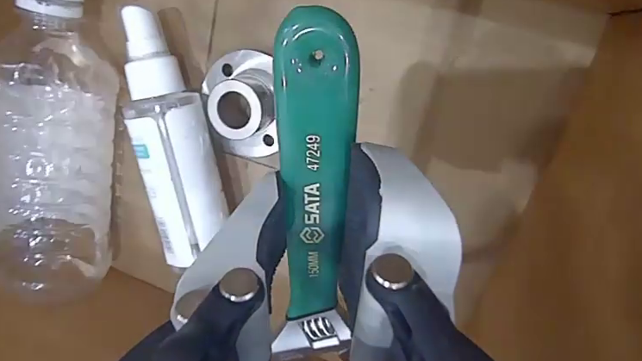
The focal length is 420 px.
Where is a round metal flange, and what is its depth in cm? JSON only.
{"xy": [238, 87], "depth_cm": 19.9}
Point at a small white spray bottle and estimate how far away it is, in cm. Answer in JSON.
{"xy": [165, 119], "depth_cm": 20.3}
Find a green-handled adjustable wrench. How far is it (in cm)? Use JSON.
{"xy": [314, 40], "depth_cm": 9.4}
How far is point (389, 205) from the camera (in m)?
0.096
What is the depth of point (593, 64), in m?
0.165
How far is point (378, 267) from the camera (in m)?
0.085
